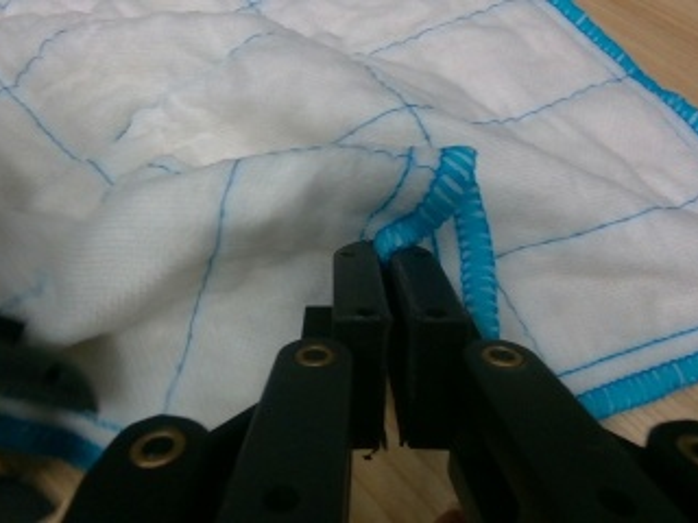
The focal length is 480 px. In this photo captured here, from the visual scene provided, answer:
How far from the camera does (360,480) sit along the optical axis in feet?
0.35

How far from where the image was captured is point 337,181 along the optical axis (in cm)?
9.2

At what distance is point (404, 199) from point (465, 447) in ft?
0.16

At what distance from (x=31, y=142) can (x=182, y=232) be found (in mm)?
96

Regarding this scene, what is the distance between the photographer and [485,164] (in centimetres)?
12.7

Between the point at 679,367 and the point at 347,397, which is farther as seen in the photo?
the point at 679,367

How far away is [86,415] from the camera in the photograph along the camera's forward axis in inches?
3.63

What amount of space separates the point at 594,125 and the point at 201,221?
0.13 m

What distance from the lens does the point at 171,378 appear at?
9.6cm

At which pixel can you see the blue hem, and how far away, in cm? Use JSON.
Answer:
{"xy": [456, 186], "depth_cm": 9.9}

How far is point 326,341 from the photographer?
0.239 ft

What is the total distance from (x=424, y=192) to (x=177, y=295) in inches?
2.15

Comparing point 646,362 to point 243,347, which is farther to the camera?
point 646,362

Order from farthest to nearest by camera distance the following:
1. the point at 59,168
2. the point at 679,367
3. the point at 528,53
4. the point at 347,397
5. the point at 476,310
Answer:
the point at 528,53
the point at 59,168
the point at 679,367
the point at 476,310
the point at 347,397

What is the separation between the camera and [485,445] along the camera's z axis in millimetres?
65

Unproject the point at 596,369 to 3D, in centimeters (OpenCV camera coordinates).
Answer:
(6.1, 2.7, 11.8)

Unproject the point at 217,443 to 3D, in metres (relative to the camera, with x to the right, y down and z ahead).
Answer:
(-0.017, 0.024, 0.061)

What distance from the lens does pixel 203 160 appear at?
0.13 metres
